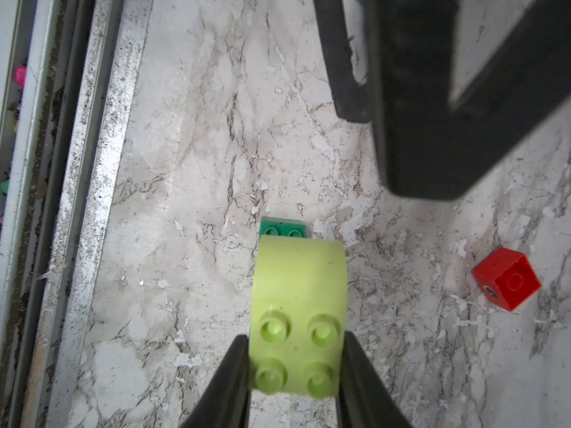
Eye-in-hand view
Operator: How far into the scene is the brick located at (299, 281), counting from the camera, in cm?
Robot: 7.8
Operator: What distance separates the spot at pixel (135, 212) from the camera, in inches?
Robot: 6.8
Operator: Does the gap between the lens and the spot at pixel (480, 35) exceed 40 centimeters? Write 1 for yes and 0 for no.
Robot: 0
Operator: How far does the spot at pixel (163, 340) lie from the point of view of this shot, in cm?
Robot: 18.6
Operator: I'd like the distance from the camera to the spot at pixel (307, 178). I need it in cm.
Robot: 18.2
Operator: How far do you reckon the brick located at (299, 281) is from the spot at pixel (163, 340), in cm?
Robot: 16.2
